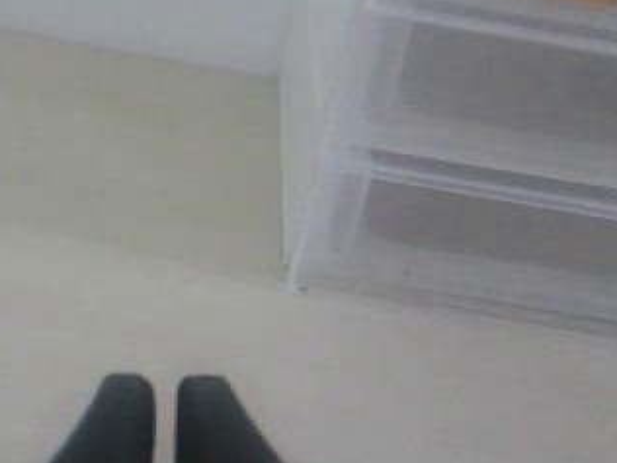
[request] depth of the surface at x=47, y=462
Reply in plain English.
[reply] From the viewpoint of this photo, the surface at x=47, y=462 is 348 mm away.
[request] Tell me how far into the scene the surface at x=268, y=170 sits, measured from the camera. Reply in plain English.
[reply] The surface at x=268, y=170 lies at roughly 571 mm from the camera.
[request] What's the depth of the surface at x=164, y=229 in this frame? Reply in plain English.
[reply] From where the picture was taken, the surface at x=164, y=229 is about 494 mm away.
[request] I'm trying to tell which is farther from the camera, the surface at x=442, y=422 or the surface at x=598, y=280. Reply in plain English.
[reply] Of the surface at x=442, y=422 and the surface at x=598, y=280, the one with the larger depth is the surface at x=598, y=280.
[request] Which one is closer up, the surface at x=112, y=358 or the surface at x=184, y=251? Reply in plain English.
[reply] Between the surface at x=112, y=358 and the surface at x=184, y=251, the one more in the foreground is the surface at x=112, y=358.
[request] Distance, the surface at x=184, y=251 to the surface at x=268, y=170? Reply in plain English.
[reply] From the surface at x=184, y=251 to the surface at x=268, y=170 it is 107 mm.
